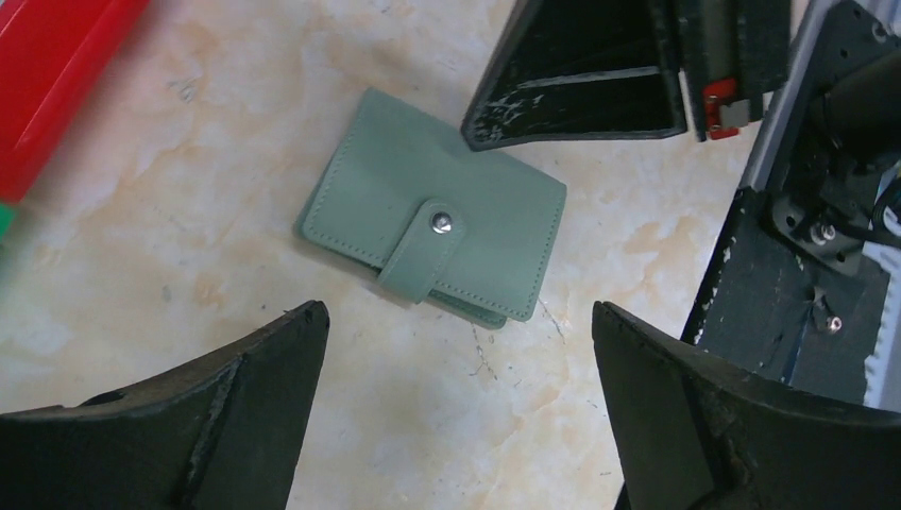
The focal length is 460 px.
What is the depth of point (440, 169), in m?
0.206
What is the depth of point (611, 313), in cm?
13.2
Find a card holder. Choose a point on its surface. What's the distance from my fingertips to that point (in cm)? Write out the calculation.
Where the fingertips would meet: at (457, 314), depth ≈ 14.9 cm
Card holder: at (439, 213), depth ≈ 19.8 cm
Ahead = object depth − fingertip depth = 19.8 − 14.9 = 4.9 cm
Right of the fingertips ≈ -0.8 cm
Down from the fingertips ≈ -3.7 cm
Straight-line distance = √(ahead² + right² + down²) = √(4.9² + (-0.8)² + (-3.7)²) = 6.2 cm
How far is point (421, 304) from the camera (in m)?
0.209
